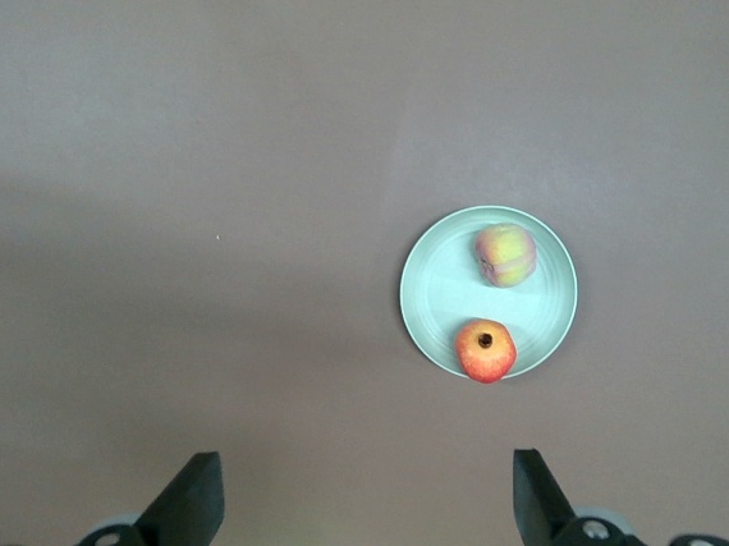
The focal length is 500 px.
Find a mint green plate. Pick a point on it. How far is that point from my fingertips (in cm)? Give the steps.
Where the fingertips would meet: pixel (368, 459), depth ≈ 16.4 cm
Mint green plate: pixel (444, 289), depth ≈ 65.3 cm
Forward = object depth - fingertip depth = 65.3 - 16.4 = 48.9 cm
Right of the fingertips ≈ 6.8 cm
Down from the fingertips ≈ -4.6 cm
Distance = sqrt(forward^2 + right^2 + down^2) = sqrt(48.9^2 + 6.8^2 + (-4.6)^2) = 49.6 cm
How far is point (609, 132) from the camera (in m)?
0.624
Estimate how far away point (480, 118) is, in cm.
63.1
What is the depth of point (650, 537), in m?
0.681
